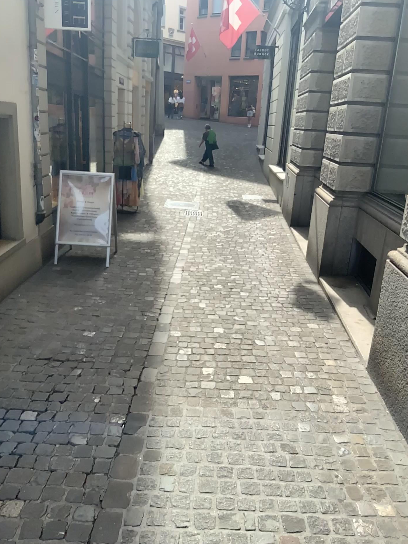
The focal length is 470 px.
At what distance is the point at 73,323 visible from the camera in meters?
3.98

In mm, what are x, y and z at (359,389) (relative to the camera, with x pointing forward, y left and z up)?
(3178, -1053, -797)

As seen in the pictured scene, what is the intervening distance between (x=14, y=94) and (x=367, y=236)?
3807 mm

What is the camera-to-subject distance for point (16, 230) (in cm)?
467

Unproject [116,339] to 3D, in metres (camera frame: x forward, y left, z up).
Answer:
(3.75, 0.70, -0.54)

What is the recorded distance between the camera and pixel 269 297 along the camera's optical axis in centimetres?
492

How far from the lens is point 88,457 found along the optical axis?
2401 mm

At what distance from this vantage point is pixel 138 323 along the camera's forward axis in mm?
4062

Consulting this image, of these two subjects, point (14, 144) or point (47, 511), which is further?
point (14, 144)

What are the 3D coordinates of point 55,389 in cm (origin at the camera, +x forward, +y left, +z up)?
(299, 95, -75)

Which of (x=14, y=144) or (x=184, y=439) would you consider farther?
(x=14, y=144)

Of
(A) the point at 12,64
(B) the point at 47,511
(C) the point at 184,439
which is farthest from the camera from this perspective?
(A) the point at 12,64

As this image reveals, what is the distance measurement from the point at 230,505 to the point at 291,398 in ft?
3.39

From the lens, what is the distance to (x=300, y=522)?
2.06 m

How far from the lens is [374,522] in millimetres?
2077

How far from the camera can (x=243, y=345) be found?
3.77m

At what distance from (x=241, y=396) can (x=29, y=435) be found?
1.29 metres

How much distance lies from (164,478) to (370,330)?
245 centimetres

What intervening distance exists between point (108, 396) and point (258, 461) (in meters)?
1.06

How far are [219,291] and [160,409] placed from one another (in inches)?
87.2

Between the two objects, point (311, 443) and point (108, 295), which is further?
point (108, 295)

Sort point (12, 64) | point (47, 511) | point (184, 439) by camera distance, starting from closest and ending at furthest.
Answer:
point (47, 511), point (184, 439), point (12, 64)

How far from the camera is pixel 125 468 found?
234 centimetres
